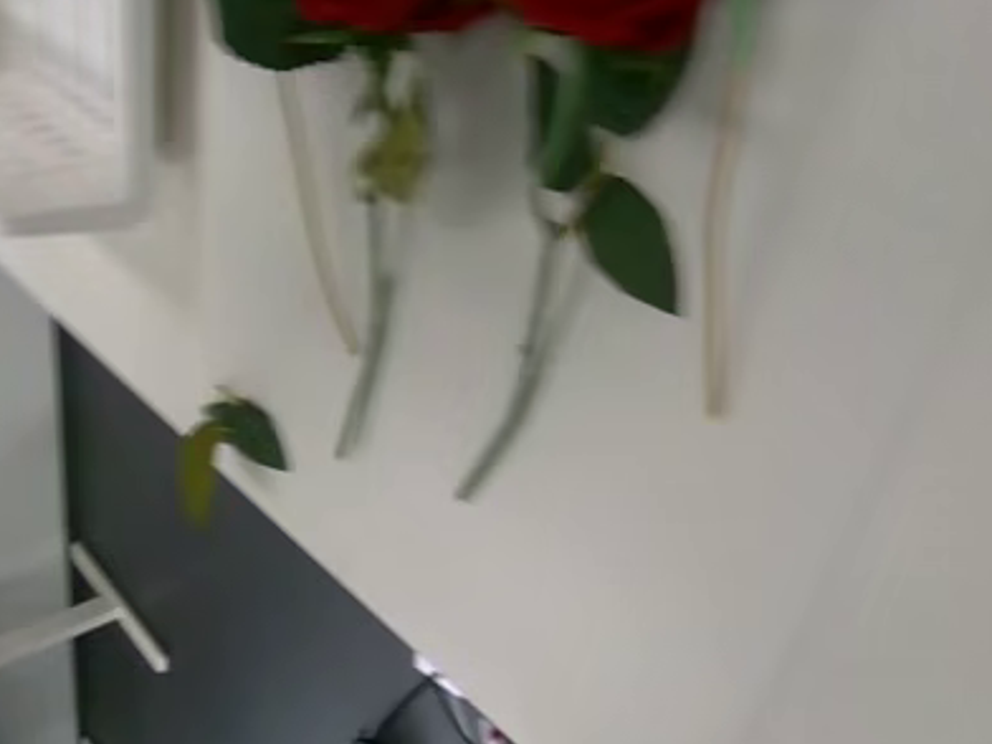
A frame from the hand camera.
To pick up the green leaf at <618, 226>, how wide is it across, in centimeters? around 2.8 centimeters
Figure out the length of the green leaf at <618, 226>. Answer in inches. around 1.8 inches
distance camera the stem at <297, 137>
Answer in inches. around 20.8 inches
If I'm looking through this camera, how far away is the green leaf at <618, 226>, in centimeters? around 37.8 centimeters
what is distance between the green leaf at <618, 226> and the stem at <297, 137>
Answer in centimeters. around 21.9 centimeters
